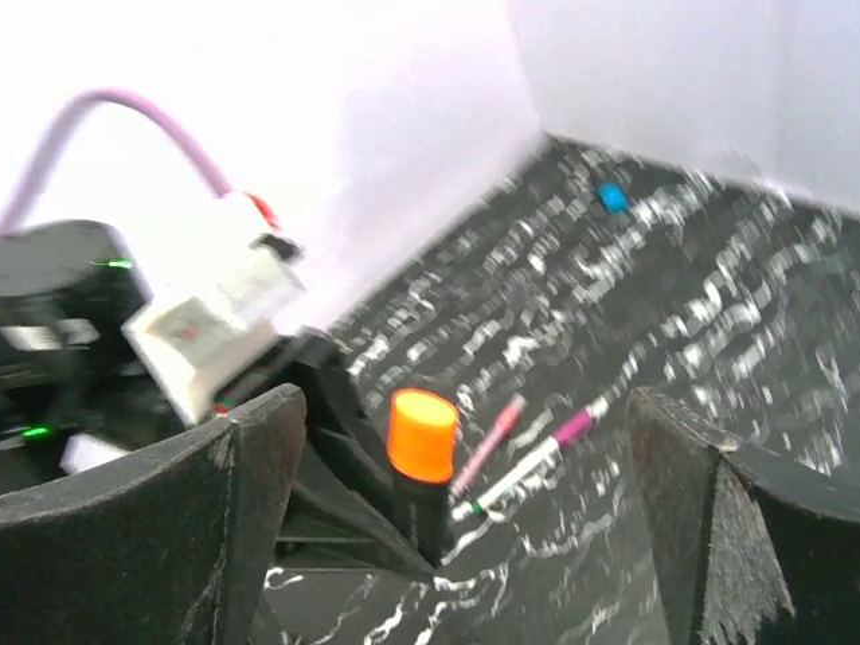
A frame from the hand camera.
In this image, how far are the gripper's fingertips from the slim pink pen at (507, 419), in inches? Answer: roughly 17.5 in
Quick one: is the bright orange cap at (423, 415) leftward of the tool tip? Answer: yes
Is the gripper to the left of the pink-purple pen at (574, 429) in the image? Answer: yes
